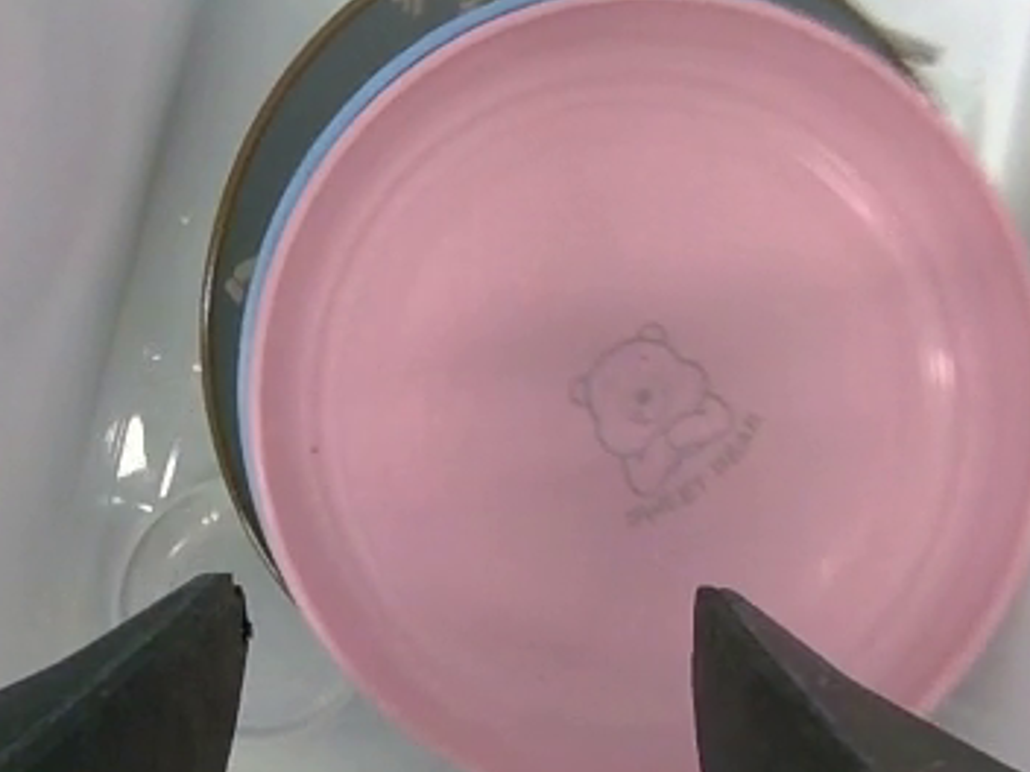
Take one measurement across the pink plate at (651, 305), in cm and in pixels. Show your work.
Real size ~ 19.8 cm
Opposite edges: (283, 566), (1007, 223)
Size in pixels = sqrt((1007 - 283)**2 + (566 - 223)**2) = 801 px
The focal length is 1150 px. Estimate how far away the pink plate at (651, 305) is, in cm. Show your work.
Distance from the camera = focal length * real size / size in pixels = 1150 * 19.8 / 801 = 28.4 cm
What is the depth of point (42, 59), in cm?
18.8
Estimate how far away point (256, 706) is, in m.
0.304
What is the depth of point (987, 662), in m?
0.299
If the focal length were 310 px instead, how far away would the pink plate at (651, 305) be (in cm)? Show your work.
Distance from the camera = focal length * real size / size in pixels = 310 * 19.8 / 801 = 7.7 cm
